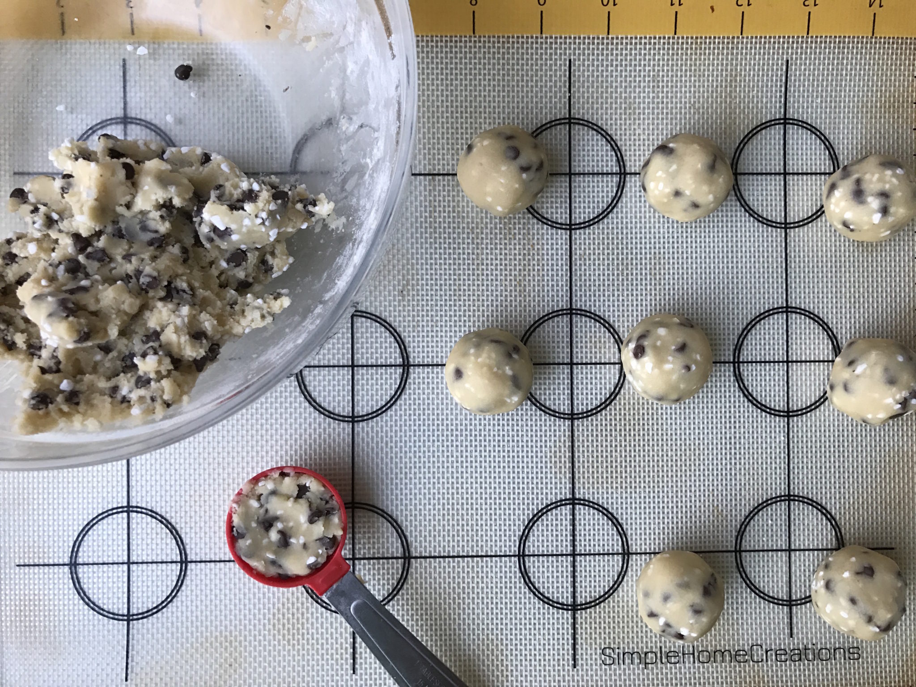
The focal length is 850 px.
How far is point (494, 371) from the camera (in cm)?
30.0
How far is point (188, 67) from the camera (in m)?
0.311
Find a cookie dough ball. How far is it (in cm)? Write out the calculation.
Pixel: (859, 593)
Edges: (818, 566), (900, 618)
Size in pixels = sqrt((900 - 818)^2 + (618 - 566)^2) = 97 px
True size ≈ 3.5 cm
Distance from the camera = focal length * true size / size in pixels = 850 * 3.5 / 97 = 30.7 cm
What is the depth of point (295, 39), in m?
0.303
